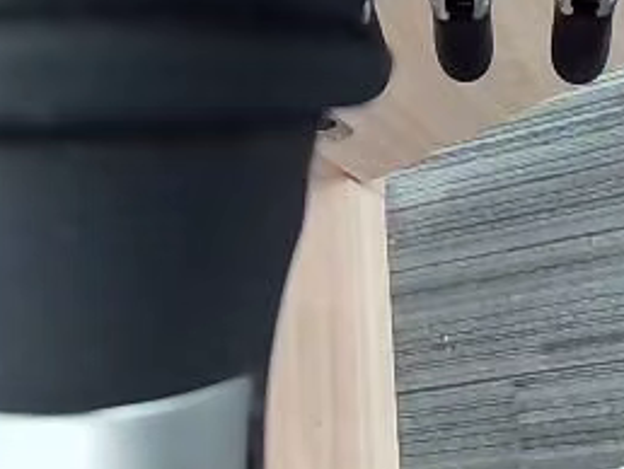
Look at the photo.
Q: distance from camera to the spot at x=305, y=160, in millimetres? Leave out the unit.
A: 70
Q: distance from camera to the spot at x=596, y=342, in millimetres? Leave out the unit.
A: 600
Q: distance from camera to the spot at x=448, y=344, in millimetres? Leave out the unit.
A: 676
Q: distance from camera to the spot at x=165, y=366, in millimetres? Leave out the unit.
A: 64
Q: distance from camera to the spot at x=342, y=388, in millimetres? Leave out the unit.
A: 658
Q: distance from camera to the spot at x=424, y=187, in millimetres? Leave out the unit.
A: 734
